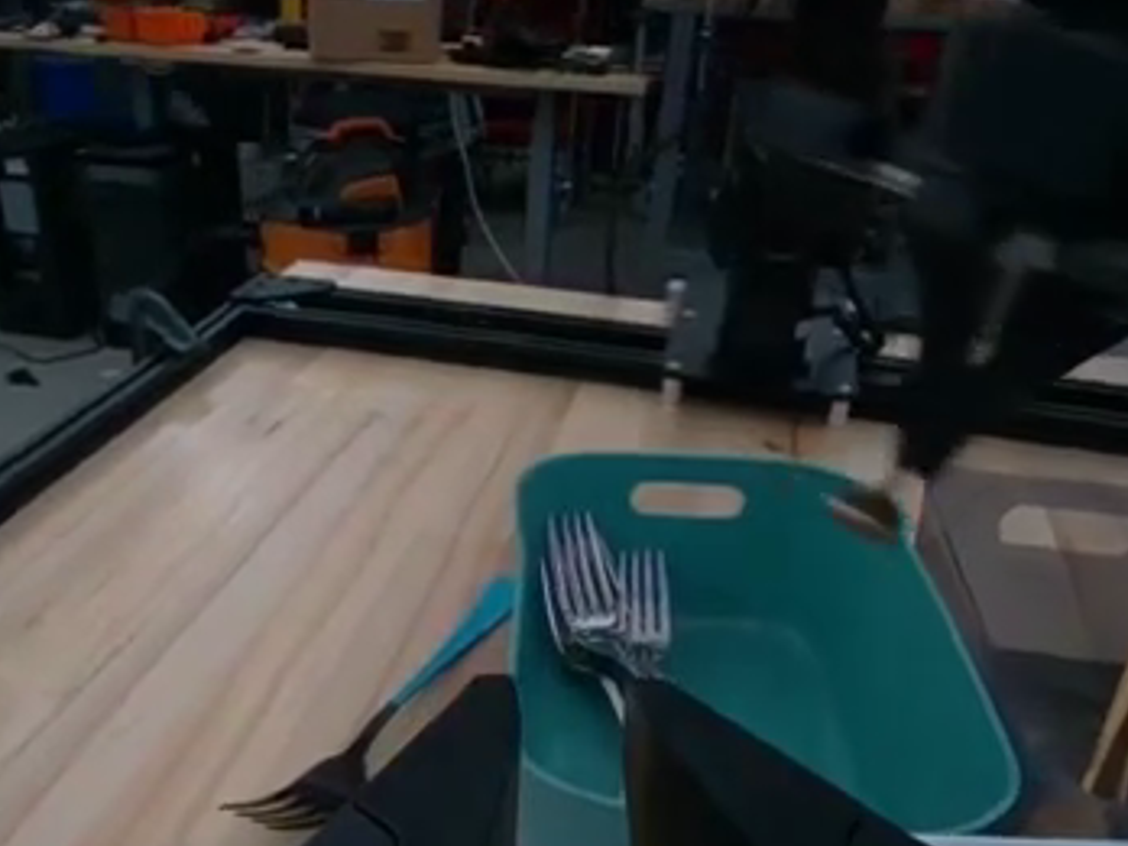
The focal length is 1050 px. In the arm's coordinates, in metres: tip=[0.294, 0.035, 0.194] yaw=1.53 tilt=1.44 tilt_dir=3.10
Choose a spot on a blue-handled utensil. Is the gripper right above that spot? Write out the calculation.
Blue-handled utensil: at (293, 808)
Where the gripper would land: below the image
Offset right in the image ≈ -0.072 m
Offset up in the image ≈ 0.199 m
Image right, in the arm's axes = (cos(yaw), sin(yaw)) = (cos(1.53), sin(1.53)) = (0.041, 0.999)
Image up, in the arm's axes = (-sin(yaw), cos(yaw)) = (-0.999, 0.041)
Move = offset right × image right + offset up × image up = -0.072 × (0.041, 0.999) + 0.199 × (-0.999, 0.041) = (-0.202, -0.064) m
Target = tip + move = (0.294, 0.035) + (-0.202, -0.064) = (0.092, -0.029) m
Distance to move = √((-0.202)² + (-0.064)²) = 0.212 m
Lined up (within 0.02 m)? 0.212 ≥ 0.02, so no
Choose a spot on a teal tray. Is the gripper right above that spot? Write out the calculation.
Teal tray: at (818, 653)
Where the gripper would land: below the image
Offset right in the image ≈ 0.138 m
Offset up in the image ≈ 0.295 m
Image right, in the arm's axes = (cos(yaw), sin(yaw)) = (cos(1.53), sin(1.53)) = (0.041, 0.999)
Image up, in the arm's axes = (-sin(yaw), cos(yaw)) = (-0.999, 0.041)
Move = offset right × image right + offset up × image up = 0.138 × (0.041, 0.999) + 0.295 × (-0.999, 0.041) = (-0.289, 0.150) m
Target = tip + move = (0.294, 0.035) + (-0.289, 0.150) = (0.005, 0.185) m
Distance to move = √((-0.289)² + 0.150²) = 0.326 m
Lined up (within 0.02 m)? 0.326 ≥ 0.02, so no
